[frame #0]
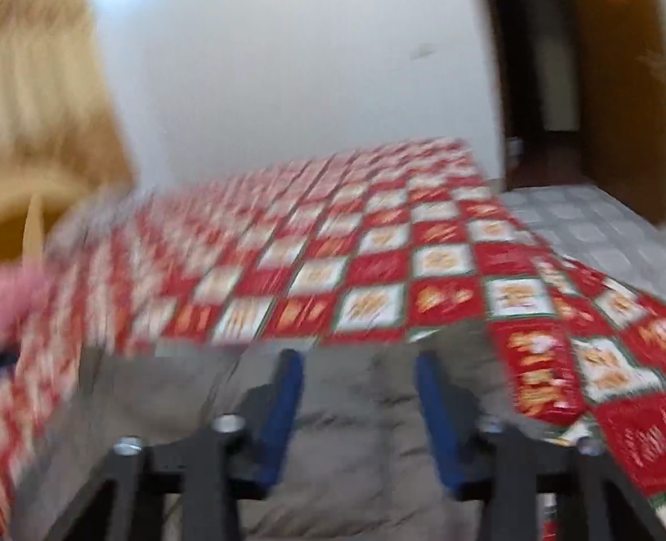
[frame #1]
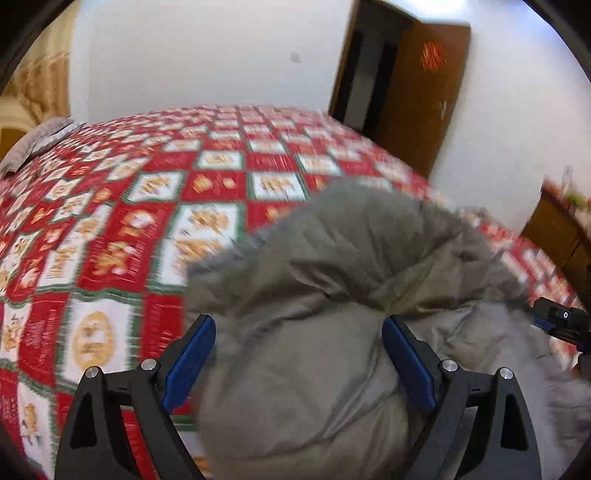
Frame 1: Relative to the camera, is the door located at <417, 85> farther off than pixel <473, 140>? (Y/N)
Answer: Y
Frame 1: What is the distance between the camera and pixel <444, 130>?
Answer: about 1.46 m
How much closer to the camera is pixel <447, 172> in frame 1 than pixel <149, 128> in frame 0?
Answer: 0.55 m
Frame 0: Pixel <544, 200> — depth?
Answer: about 1.83 m
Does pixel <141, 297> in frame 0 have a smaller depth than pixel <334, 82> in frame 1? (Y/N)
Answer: Y
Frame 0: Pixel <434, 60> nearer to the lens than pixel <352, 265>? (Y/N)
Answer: N
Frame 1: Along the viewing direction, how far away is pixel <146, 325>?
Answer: about 0.14 m
